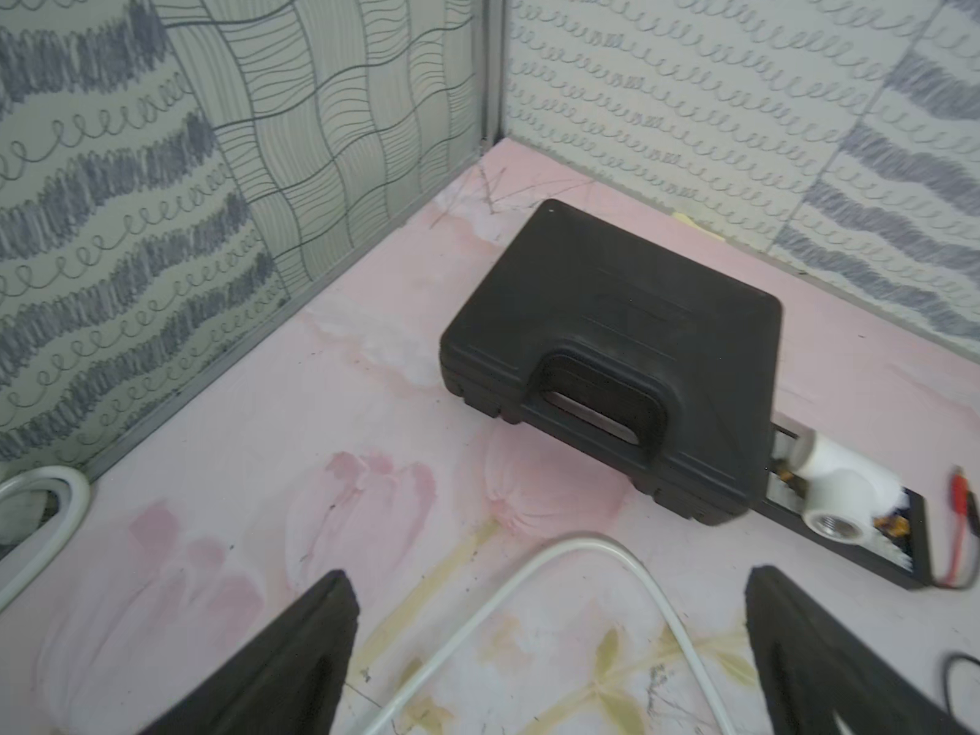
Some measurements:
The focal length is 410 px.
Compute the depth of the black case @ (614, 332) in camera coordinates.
298 millimetres.
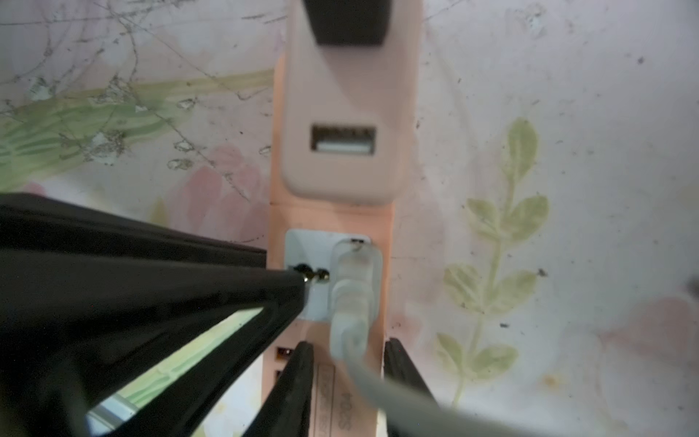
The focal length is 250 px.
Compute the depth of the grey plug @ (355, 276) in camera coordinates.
80 millimetres.
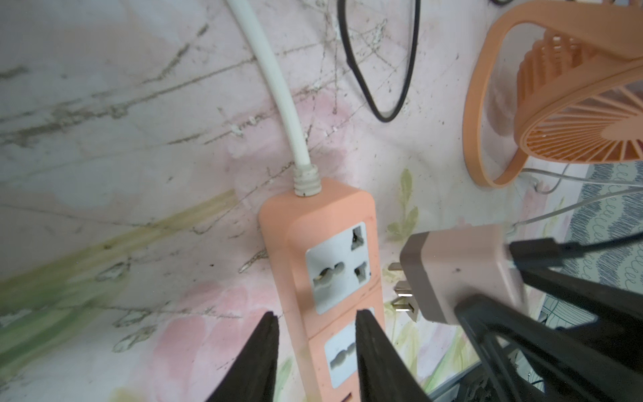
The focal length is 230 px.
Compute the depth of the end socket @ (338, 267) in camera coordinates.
110 millimetres.
